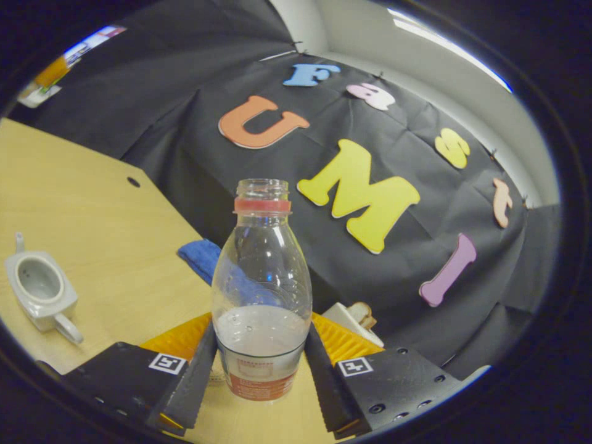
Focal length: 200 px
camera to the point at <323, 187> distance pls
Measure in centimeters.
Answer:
63.5 cm.
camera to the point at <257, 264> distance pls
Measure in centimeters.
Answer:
9.8 cm.
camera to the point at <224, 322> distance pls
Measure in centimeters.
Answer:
9.3 cm.
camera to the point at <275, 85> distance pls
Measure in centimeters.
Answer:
78.3 cm.
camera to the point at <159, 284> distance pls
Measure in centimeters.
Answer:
26.6 cm.
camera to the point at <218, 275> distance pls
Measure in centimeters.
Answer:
10.1 cm.
